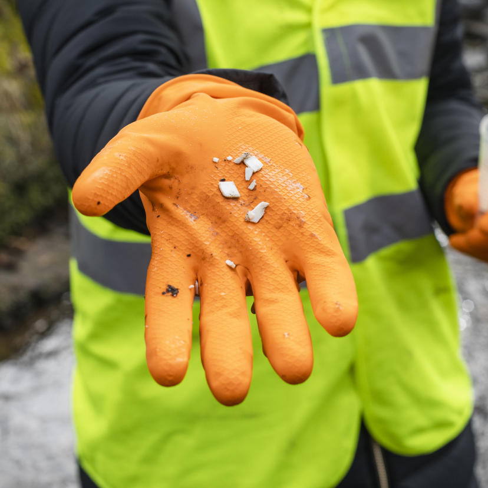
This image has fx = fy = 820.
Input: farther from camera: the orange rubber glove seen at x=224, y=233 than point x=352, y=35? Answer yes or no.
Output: no
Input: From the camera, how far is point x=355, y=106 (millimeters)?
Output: It's roughly 632 mm from the lens.
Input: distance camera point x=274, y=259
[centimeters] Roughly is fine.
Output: It's 51 cm away.
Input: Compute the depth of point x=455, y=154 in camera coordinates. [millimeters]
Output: Around 745 mm.
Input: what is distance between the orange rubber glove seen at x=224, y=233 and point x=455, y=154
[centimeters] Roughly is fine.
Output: I'd say 30 cm.
